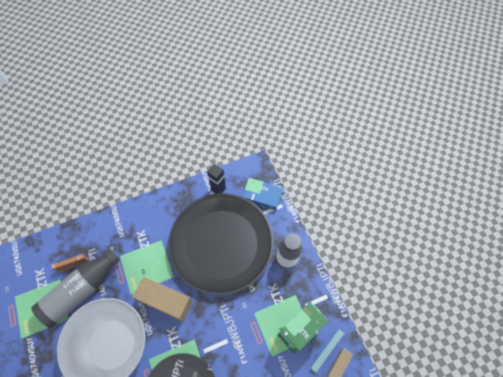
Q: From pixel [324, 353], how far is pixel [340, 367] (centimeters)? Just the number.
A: 3.6
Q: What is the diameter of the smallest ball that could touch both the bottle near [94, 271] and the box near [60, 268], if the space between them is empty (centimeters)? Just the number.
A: 1.1
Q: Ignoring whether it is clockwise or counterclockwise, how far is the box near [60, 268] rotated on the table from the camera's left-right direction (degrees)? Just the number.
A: 21
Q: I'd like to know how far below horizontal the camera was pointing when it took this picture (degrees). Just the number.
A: 64
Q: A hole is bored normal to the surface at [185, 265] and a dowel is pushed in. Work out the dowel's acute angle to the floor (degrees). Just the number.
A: 60
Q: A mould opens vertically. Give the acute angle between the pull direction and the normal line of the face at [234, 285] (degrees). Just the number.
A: 35
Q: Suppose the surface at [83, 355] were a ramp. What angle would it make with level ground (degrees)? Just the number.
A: 43
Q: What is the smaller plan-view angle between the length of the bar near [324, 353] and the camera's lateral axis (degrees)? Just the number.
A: 49
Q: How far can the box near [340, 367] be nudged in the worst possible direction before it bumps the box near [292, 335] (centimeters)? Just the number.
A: 5.5
